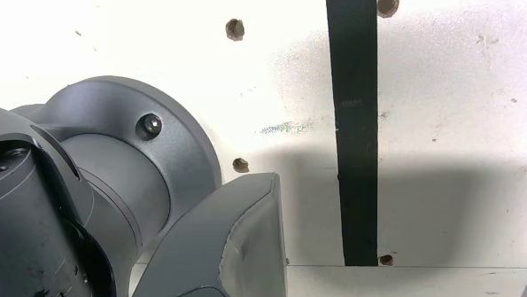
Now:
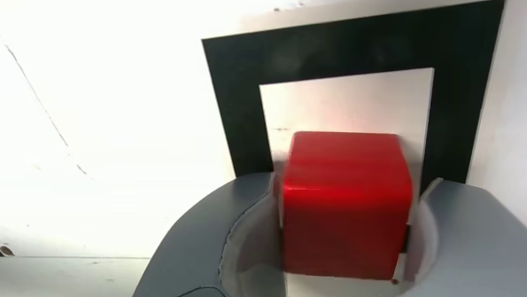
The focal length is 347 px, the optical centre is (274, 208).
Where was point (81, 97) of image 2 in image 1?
out of view
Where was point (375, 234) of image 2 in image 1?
out of view
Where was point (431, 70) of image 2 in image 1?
out of view
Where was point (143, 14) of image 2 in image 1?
out of view
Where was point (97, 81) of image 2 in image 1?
out of view
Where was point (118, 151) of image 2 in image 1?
out of view
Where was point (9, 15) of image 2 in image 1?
out of view
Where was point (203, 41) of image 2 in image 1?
out of view
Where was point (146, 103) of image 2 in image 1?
out of view
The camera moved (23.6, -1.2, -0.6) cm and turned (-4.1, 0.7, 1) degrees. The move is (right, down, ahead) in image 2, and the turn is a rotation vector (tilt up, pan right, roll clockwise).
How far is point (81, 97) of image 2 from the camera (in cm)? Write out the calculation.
Match in image 1: out of view, so can't triangulate
Depth by eye ≈ 14.4 cm
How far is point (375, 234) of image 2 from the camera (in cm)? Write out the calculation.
Match in image 1: out of view, so can't triangulate
Depth by eye ≈ 11.2 cm
